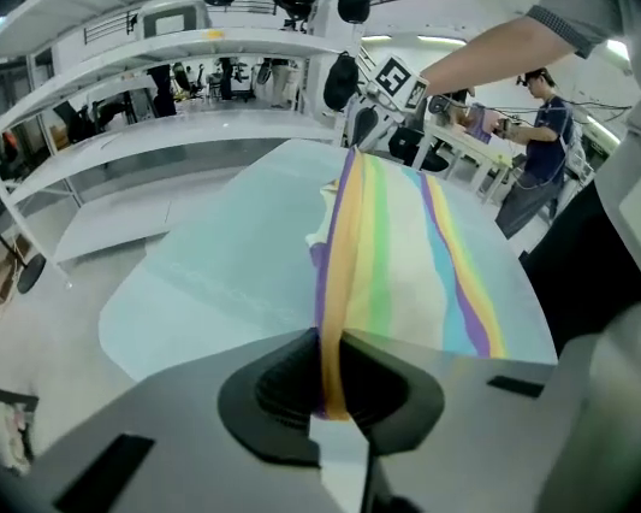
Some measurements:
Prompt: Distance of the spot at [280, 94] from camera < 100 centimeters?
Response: No.

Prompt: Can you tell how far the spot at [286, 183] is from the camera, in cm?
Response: 31.1 centimeters.

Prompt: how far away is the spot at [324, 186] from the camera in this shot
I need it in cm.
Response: 31.8 centimeters.

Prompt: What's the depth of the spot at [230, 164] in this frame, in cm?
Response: 126.9 centimeters.

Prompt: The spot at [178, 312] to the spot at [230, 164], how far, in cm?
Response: 150.8 centimeters.

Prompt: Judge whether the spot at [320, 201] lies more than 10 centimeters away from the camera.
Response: Yes.

